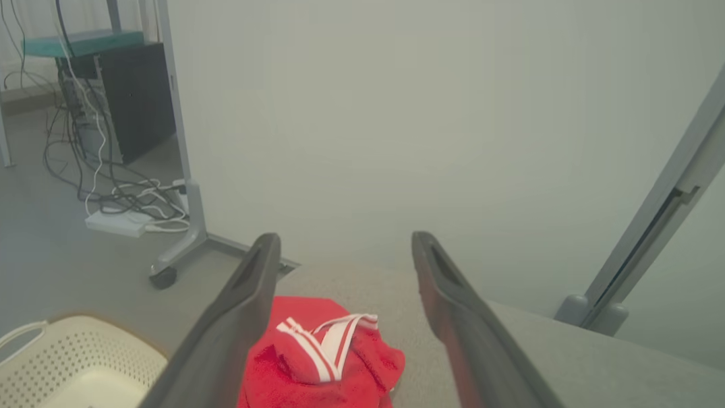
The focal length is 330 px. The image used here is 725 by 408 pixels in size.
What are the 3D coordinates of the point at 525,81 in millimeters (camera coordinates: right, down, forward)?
(259, -194, 531)

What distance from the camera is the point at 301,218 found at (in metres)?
0.859

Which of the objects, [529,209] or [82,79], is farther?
[82,79]

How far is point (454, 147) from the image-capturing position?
626 millimetres

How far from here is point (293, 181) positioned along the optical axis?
807mm

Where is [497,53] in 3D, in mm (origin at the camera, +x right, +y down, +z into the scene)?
(213, -237, 524)

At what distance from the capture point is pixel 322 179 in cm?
77.2

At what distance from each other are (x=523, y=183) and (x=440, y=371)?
16.37 inches

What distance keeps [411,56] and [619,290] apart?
60.5cm

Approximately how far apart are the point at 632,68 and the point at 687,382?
40.8 cm

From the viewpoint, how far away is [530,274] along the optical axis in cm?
70.4

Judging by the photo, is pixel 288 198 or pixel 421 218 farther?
pixel 288 198

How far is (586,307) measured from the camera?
686 mm

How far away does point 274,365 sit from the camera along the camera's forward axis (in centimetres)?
23.4

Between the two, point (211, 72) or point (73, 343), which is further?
point (211, 72)

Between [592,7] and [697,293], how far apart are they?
1.803 ft

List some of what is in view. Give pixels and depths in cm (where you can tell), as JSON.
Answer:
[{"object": "garment", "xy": [318, 377], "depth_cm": 23.6}, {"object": "cream perforated basket", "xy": [63, 384], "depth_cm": 52.1}, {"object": "power strip", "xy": [119, 219]}]

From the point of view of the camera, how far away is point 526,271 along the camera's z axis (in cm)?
70.3
